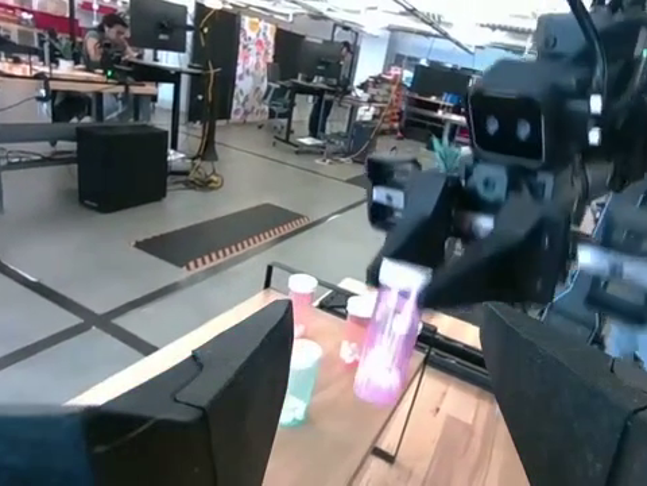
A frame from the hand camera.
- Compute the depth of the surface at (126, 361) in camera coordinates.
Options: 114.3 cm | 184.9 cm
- 184.9 cm
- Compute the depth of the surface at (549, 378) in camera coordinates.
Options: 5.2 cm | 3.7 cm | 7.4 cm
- 7.4 cm
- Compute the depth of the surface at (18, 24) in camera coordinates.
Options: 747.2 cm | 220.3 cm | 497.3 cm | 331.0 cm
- 331.0 cm
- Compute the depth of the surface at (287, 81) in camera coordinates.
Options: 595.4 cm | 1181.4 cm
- 595.4 cm
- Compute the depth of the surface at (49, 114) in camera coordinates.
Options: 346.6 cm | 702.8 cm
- 346.6 cm
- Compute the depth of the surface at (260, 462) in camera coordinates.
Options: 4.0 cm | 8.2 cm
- 8.2 cm
